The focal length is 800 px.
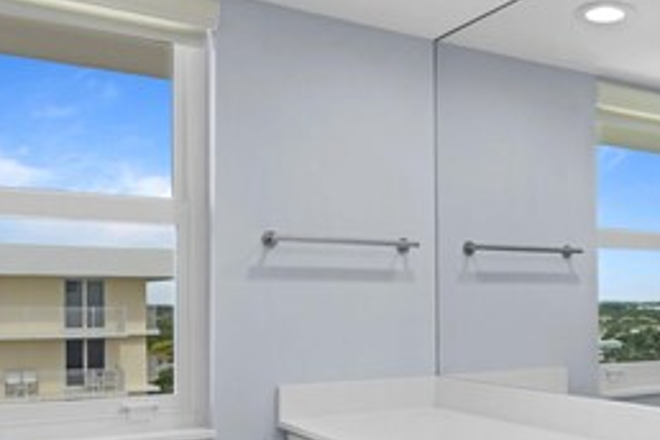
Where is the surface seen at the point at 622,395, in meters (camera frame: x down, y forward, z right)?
(0.48, 2.07, 0.80)

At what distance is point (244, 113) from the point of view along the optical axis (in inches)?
103

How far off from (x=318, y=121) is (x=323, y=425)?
3.24ft

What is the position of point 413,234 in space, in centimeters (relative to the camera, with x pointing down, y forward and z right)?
(5, 284, 30)

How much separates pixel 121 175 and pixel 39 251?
0.32 m

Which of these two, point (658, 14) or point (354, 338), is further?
point (354, 338)

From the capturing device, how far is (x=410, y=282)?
9.26 feet

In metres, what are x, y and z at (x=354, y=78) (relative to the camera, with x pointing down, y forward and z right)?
(-0.48, 2.81, 0.10)

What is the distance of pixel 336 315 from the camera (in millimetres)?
2694

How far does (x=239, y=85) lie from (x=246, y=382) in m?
0.92

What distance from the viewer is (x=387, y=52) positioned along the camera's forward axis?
287cm

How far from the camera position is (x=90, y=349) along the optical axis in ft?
8.08

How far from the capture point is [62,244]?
8.01 feet

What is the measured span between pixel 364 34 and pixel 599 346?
1340 millimetres

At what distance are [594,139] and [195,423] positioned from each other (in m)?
1.48

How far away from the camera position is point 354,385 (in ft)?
8.79

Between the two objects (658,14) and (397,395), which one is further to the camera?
(397,395)

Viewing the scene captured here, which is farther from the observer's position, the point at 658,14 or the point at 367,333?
the point at 367,333

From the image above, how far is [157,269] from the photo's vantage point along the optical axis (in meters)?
2.54

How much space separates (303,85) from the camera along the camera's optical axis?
8.89ft

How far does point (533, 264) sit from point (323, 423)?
83 centimetres
